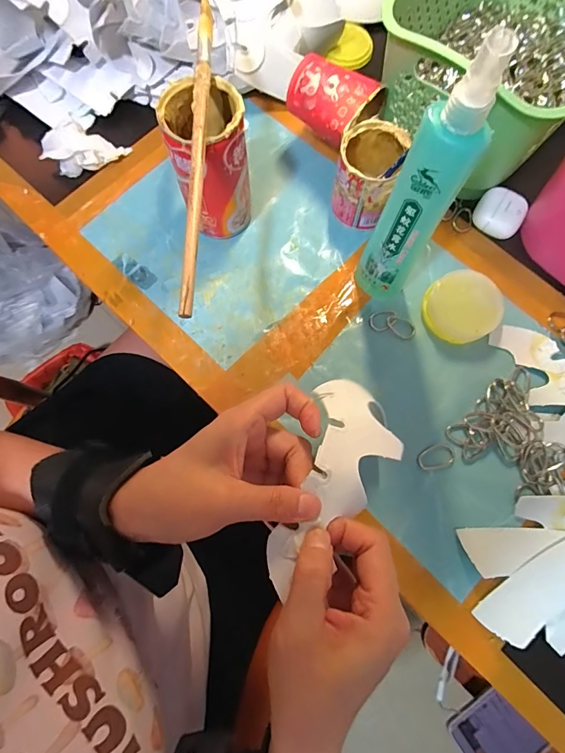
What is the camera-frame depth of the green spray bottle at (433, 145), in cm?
27.5
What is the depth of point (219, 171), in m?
0.324
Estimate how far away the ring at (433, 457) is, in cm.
34.7
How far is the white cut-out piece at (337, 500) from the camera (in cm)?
25.3
